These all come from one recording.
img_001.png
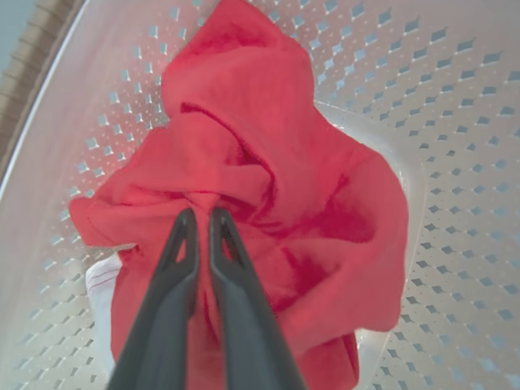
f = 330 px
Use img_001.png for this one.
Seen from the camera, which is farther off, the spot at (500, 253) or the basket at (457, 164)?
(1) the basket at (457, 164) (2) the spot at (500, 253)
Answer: 1
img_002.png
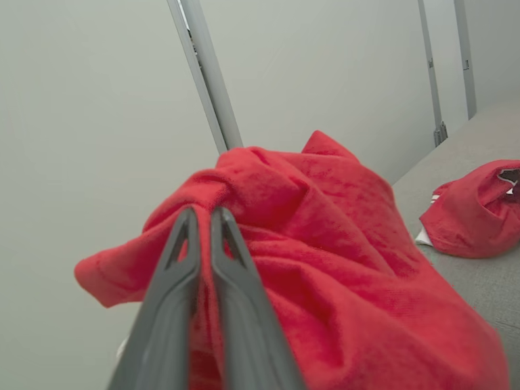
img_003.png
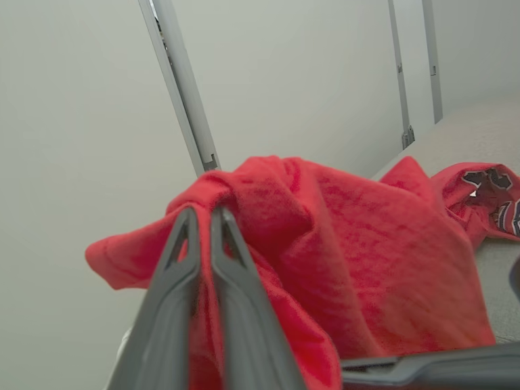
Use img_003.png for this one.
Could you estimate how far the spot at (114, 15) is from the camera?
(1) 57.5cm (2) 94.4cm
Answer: 1
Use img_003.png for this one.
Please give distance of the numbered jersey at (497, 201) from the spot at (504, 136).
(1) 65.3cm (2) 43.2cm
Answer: 2
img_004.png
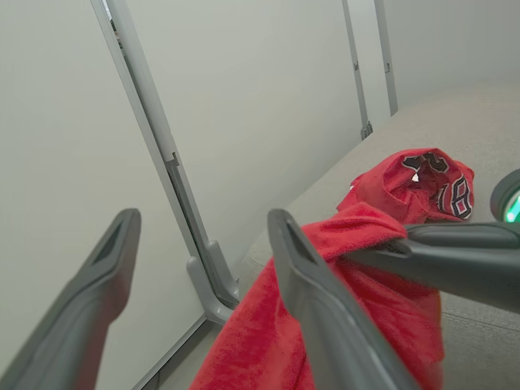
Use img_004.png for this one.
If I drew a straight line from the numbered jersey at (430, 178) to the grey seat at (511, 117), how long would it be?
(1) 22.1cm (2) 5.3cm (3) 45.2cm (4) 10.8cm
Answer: 3
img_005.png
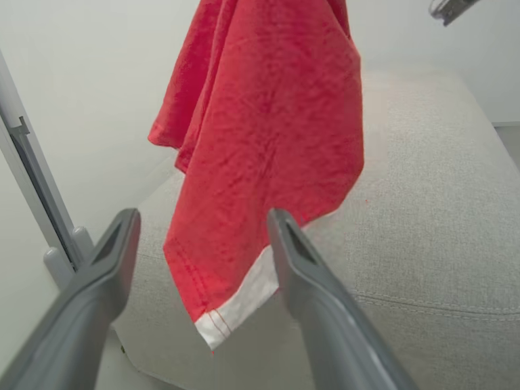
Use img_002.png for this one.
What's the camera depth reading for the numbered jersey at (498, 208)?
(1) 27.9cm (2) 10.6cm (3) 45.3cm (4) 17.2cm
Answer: 3
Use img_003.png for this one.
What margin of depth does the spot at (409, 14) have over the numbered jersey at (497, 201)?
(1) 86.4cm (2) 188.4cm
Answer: 1
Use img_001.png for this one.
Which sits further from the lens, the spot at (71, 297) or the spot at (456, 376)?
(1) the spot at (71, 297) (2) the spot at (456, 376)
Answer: 1
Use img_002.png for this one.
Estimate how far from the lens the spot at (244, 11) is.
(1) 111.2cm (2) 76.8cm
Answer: 2
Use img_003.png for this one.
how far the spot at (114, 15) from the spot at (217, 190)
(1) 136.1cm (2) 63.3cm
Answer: 2
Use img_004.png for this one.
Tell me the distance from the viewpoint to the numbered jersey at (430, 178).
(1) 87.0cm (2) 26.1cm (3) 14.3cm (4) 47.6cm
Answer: 4
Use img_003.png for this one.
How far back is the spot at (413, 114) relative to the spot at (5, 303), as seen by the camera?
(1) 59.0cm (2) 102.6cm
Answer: 2
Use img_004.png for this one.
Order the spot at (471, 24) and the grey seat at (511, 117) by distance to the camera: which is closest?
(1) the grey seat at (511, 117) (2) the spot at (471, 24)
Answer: 1
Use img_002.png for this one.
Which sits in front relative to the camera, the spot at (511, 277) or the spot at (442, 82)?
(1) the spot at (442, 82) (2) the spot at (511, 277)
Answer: 2
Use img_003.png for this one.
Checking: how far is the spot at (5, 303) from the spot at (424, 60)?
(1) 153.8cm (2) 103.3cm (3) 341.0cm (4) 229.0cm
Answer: 1
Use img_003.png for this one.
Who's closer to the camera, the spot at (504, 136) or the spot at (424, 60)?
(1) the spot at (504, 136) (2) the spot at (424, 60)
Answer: 1
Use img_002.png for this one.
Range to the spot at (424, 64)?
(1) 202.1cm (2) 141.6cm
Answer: 2
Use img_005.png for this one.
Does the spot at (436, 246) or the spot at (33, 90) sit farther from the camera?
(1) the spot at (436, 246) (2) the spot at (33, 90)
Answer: 2
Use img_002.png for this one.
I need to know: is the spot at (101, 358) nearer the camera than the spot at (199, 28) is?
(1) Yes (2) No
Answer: 1
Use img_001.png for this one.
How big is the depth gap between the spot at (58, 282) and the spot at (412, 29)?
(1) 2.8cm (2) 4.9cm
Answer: 1
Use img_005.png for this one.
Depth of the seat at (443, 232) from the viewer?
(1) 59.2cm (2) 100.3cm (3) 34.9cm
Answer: 3
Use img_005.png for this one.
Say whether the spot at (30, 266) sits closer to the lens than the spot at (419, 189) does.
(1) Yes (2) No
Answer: 2
